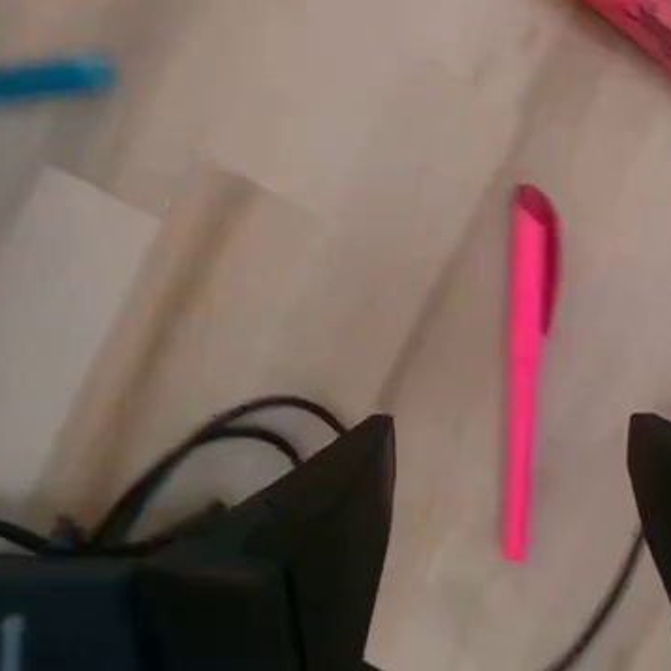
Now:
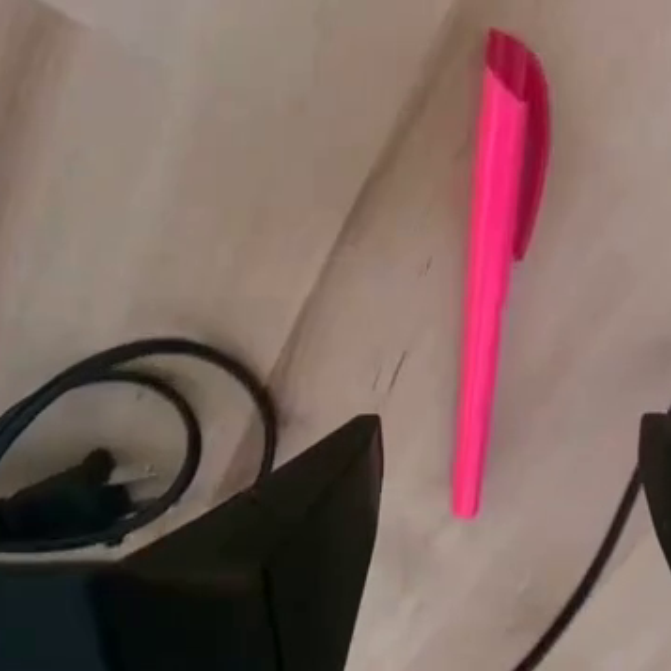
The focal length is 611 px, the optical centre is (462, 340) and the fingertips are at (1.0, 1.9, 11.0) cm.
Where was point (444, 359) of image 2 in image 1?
[493, 421]
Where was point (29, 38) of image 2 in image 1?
[231, 201]
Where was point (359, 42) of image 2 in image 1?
[437, 194]
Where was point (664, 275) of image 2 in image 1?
[649, 349]
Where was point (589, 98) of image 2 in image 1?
[584, 226]
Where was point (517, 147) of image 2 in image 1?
[540, 255]
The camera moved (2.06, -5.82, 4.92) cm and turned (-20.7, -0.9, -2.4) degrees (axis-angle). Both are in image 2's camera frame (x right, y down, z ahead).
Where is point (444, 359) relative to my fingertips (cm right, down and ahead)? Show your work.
Same point in image 1: (493, 421)
Lens distortion: small
With the camera's turn undone = (493, 421) rotated by (20.7, 0.9, 2.4) degrees = (505, 199)
Parallax in y = 199 - 359 = -160 px
Pixels from centre = 199 - 340 = -141 px
Depth = (focal length * move down - pixels from centre * move ahead) / parallax = (611 * (-5.82) - (-141) * 4.92) / (-160) = (-3556.02 - (-693.72)) / (-160) = -2862.3 / (-160) = 17.9 cm
Right of the camera = (x - centre x) * depth / focal length = (444 - 462) * 17.9 / 611 = -0.5 cm
Down from the camera = (y - centre y) * depth / focal length = (359 - 340) * 17.9 / 611 = 0.6 cm
From the fingertips = (right, down, depth) - fingertips = (-0.5, 0.6, 17.9) - (1.0, 1.9, 11.0) = (-1.5, -1.3, 6.9) cm
If I closed now, would that point be between the fingertips? no
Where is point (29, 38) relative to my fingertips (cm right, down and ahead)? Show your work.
Same point in image 1: (231, 201)
Lens distortion: small
With the camera's turn undone = (231, 201) rotated by (20.7, 0.9, 2.4) degrees = (215, -75)
Parallax in x = 215 - 29 = 186 px
Pixels from centre = 215 - 462 = -247 px
Depth = (focal length * move right - pixels from centre * move ahead) / parallax = (611 * 2.06 - (-247) * 4.92) / 186 = (1258.66 - (-1215.24)) / 186 = 2473.9 / 186 = 13.3 cm
Right of the camera ~ -9.6 cm
Down from the camera ~ -6.7 cm
From the fingertips = (right, down, depth) - fingertips = (-9.6, -6.7, 13.3) - (1.0, 1.9, 11.0) = (-10.6, -8.6, 2.3) cm
If I closed now, would that point be between the fingertips? no
